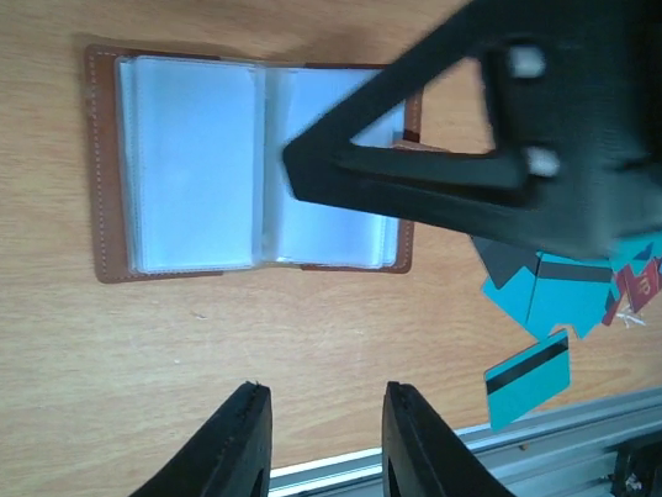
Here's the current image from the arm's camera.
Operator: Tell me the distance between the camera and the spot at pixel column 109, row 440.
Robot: 23.8 centimetres
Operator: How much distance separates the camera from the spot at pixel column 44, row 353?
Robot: 21.6 centimetres
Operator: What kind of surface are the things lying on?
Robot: A light wood-grain surface
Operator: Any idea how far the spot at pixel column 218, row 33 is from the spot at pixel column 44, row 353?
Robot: 16.7 centimetres
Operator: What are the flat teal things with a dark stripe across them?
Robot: They look like plastic cards with a magnetic-style stripe.
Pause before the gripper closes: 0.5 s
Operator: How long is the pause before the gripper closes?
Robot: 0.5 s
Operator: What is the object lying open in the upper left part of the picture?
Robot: It is a brown card holder with clear plastic sleeves.
